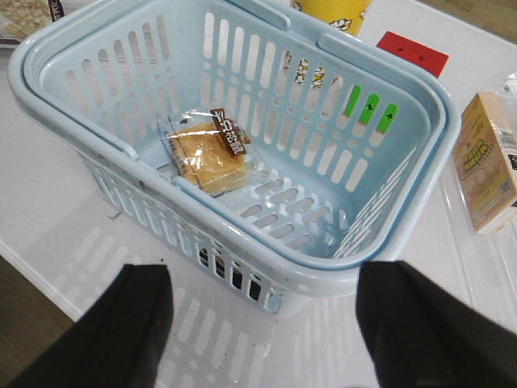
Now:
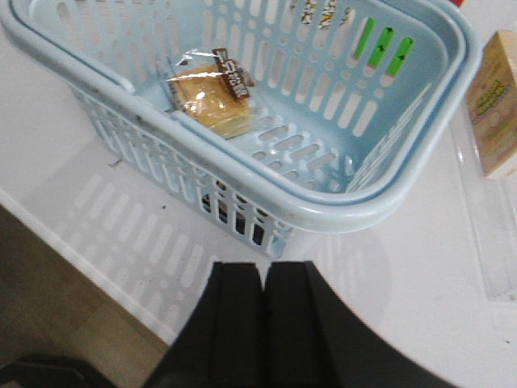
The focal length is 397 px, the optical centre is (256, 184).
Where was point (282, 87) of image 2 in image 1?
[277, 143]
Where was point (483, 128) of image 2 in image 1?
[470, 184]
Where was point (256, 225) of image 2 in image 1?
[253, 281]
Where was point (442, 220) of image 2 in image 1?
[435, 273]
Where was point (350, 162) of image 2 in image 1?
[343, 216]
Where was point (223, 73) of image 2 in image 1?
[221, 131]
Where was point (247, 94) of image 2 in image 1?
[244, 151]
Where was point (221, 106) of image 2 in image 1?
[219, 162]
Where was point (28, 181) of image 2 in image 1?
[28, 235]
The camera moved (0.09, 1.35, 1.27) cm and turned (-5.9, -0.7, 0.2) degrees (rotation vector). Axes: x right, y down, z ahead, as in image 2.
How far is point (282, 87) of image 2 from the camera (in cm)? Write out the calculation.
Match in image 1: (277, 143)
Lens distortion: small
Corrected for the turn = (277, 143) rotated by (5.9, 0.7, -0.2) degrees = (282, 101)
Shift in y = 101 − 87 = 14 px
Pixels from centre = 101 − 184 = -83 px
Depth = (focal length × move down − pixels from centre × move ahead) ÷ shift = (397 × 1.35 − (-83) × 1.27) ÷ 14 = (535.95 − (-105.41)) ÷ 14 = 641.36 ÷ 14 = 45.8 cm
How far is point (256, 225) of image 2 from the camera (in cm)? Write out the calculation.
Match in image 1: (253, 281)
Lens distortion: small
Corrected for the turn = (253, 281) rotated by (5.9, 0.7, -0.2) degrees = (258, 239)
Shift in y = 239 − 225 = 14 px
Pixels from centre = 239 − 184 = 55 px
Depth = (focal length × move down − pixels from centre × move ahead) ÷ shift = (397 × 1.35 − 55 × 1.27) ÷ 14 = (535.95 − 69.85) ÷ 14 = 466.1 ÷ 14 = 33.3 cm
